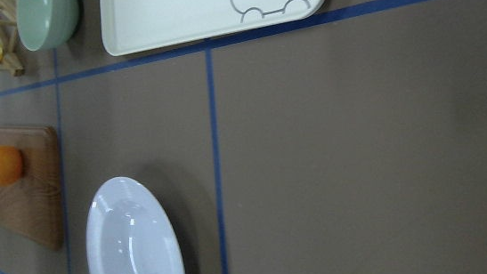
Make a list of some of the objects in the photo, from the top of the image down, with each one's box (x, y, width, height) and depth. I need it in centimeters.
- brown wooden cutting board: [0, 127, 63, 123]; 76.3 cm
- orange fruit: [0, 146, 23, 40]; 76.5 cm

